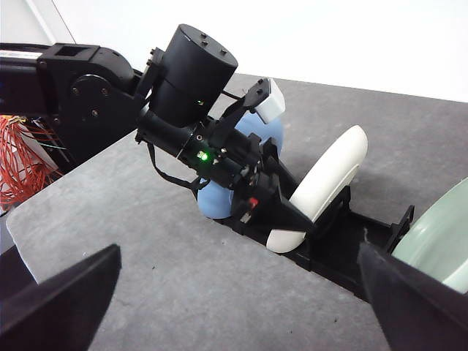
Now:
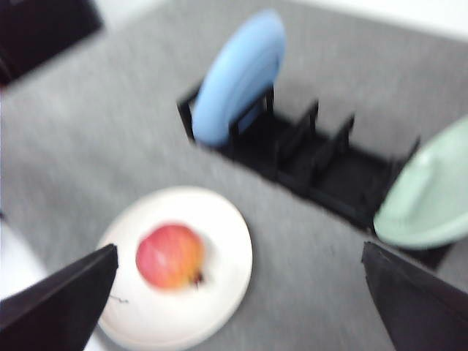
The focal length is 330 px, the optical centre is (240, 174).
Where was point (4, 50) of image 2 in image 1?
[62, 140]
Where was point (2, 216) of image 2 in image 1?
hidden
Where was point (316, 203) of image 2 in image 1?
[320, 274]
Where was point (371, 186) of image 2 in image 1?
hidden
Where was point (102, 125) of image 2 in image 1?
[131, 205]
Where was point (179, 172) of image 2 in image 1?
[194, 246]
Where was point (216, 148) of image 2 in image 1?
[226, 222]
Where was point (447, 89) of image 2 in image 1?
[450, 154]
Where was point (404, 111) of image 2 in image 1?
[406, 178]
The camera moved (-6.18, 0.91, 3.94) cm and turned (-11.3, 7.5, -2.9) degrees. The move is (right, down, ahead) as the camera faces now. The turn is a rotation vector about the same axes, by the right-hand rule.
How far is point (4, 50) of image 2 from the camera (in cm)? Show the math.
Same point in image 1: (62, 140)
Lens distortion: small
With the camera's turn undone = (62, 140) rotated by (11.3, -7.5, 2.9) degrees = (-5, 54)
Parallax in x = -5 - 4 = -9 px, too small to triangulate
Estimated depth ≈ 146.3 cm
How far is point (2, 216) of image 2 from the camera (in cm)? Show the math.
Same point in image 1: hidden, so can't triangulate
Estimated depth ≈ 52.3 cm
